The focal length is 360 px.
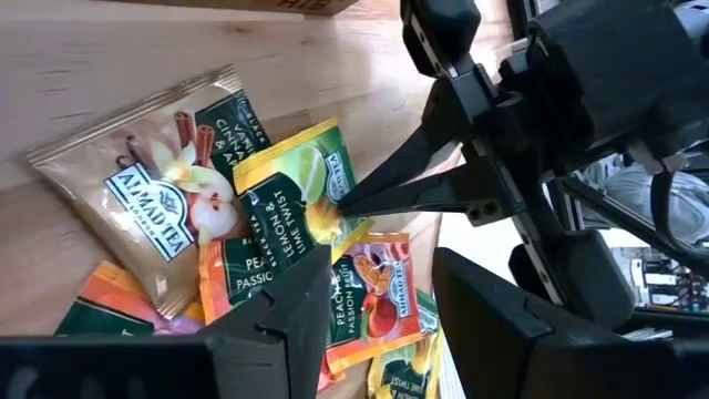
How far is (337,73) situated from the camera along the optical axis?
0.20m

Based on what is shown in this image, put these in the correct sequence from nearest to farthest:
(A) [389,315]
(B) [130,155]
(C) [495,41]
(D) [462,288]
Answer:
(D) [462,288] < (B) [130,155] < (A) [389,315] < (C) [495,41]

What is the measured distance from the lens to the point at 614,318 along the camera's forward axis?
0.497 feet

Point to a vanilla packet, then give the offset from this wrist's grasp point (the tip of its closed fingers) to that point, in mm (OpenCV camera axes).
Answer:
[155, 200], offset (-80, -20, 14)

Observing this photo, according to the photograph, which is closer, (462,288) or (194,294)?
(462,288)

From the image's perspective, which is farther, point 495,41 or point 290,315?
point 495,41

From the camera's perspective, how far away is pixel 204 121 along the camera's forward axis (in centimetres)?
14.1

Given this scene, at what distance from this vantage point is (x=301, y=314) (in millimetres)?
67

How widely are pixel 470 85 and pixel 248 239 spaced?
0.407 ft

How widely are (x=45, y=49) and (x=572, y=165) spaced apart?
20.0 cm

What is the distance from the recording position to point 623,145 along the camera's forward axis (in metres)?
0.14

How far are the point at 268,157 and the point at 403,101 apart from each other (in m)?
0.13

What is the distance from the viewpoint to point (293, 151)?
170mm

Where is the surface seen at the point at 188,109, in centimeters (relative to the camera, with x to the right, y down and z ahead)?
(-6.5, -3.6, 13.7)

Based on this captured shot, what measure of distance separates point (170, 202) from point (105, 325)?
0.04 meters

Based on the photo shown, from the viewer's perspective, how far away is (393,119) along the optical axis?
242 millimetres

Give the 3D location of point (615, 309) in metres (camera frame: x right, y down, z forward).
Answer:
(0.111, 0.046, 0.152)

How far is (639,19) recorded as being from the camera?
0.386ft
